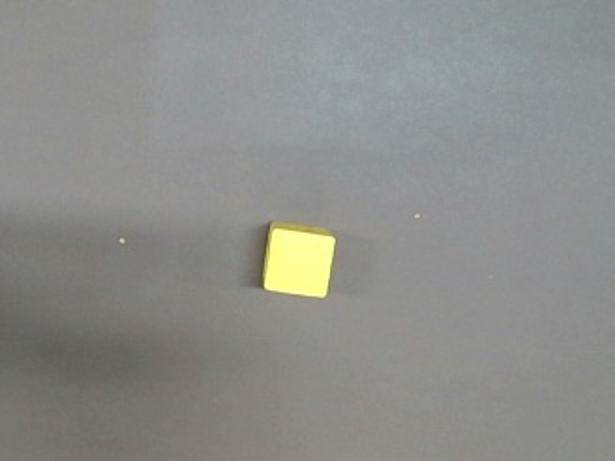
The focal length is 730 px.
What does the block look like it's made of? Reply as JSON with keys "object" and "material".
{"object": "block", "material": "possibly painted wood or plastic, can't tell which"}

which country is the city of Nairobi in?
Kenya

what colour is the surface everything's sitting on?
The surface is grey.

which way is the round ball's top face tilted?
It's not a ball, it's a block.

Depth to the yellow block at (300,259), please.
Roughly 0.573 m from the viewpoint.

